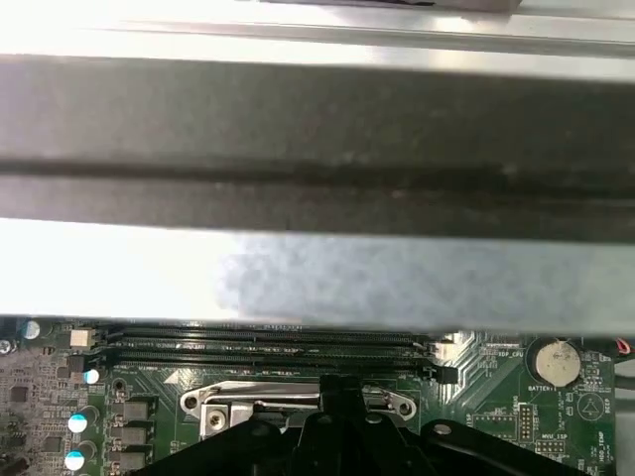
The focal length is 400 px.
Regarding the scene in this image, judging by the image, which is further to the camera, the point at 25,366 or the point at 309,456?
the point at 25,366

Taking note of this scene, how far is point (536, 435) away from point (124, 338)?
18.7cm

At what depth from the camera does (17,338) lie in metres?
0.17

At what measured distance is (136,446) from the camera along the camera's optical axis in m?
0.17

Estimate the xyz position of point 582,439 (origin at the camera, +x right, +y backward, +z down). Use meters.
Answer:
(0.120, -0.175, 0.089)

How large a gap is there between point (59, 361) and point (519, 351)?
0.672 ft

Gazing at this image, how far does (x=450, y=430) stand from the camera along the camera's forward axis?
107mm

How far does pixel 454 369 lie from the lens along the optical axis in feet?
0.52

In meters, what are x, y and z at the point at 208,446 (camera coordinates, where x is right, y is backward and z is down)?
(-0.026, -0.095, 0.050)

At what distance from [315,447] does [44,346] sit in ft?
0.47

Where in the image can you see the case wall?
[317, 119]

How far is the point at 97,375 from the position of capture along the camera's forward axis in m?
0.16

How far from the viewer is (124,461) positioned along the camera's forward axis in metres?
0.16

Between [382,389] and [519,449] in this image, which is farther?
[382,389]

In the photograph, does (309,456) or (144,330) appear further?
(144,330)

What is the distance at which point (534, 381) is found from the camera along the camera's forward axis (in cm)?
17.6

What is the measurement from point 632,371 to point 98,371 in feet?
0.82

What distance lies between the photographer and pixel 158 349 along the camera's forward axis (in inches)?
6.75
